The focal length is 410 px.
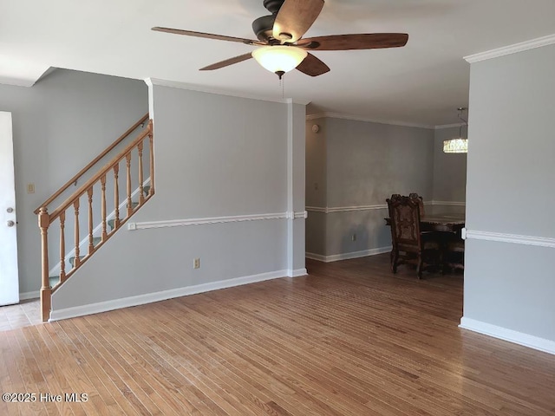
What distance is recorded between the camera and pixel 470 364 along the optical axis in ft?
9.41

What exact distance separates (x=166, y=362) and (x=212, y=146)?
2.58 metres

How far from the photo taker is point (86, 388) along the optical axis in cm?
255

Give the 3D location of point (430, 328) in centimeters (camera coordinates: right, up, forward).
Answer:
(135, -106, 360)

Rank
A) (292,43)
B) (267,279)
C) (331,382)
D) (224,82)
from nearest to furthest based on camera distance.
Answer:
1. (292,43)
2. (331,382)
3. (224,82)
4. (267,279)

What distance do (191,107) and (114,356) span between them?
270 cm

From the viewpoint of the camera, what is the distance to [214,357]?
2998mm

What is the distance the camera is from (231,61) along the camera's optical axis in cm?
265

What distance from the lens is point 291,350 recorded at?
10.2 ft

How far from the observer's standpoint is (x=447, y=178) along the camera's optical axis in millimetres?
8008

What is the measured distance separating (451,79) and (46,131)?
452 centimetres

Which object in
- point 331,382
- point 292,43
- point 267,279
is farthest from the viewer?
point 267,279

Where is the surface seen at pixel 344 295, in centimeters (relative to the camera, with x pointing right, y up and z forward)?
(77, -99, 466)

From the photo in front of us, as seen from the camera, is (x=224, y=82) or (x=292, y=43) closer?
(x=292, y=43)

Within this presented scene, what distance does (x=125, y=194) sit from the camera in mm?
5461

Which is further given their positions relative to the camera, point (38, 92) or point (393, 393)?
point (38, 92)

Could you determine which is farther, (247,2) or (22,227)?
(22,227)

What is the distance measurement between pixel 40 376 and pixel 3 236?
91.2 inches

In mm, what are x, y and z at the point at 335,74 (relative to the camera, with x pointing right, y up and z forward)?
(556, 1292, 3949)

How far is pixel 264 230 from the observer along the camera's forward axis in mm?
5297

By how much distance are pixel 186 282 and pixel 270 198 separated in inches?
59.8

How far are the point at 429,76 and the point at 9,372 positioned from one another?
432 cm

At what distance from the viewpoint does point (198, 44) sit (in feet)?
10.1
